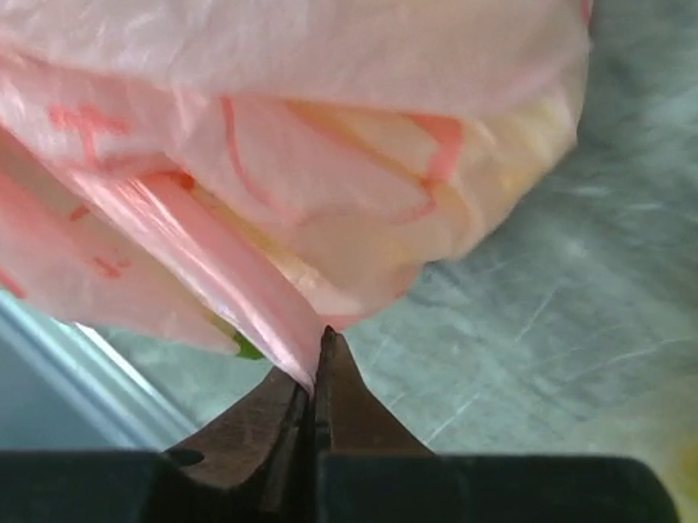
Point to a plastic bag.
(222, 43)
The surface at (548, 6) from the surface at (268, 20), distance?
6.0 centimeters
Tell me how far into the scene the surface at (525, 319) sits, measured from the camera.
22.1 centimeters
